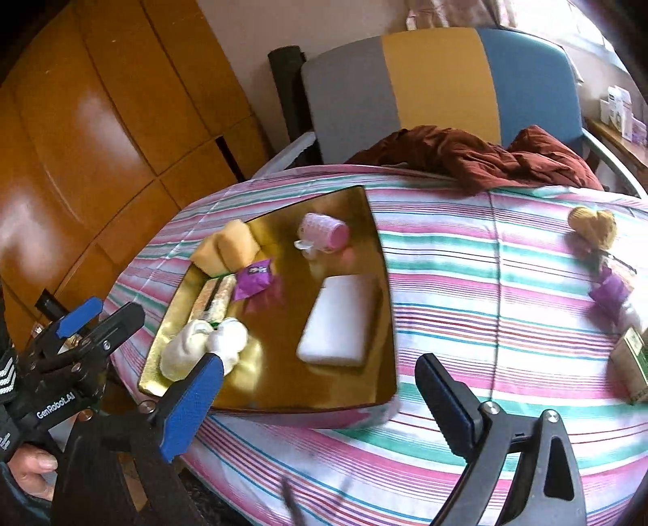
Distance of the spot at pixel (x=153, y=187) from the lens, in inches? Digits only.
32.7
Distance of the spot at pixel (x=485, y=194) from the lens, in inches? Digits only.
11.7
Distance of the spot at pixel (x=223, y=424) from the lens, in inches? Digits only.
8.2
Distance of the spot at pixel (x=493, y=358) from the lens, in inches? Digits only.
6.5
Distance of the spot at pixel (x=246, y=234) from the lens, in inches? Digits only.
14.1
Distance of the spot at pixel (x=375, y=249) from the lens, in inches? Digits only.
11.7
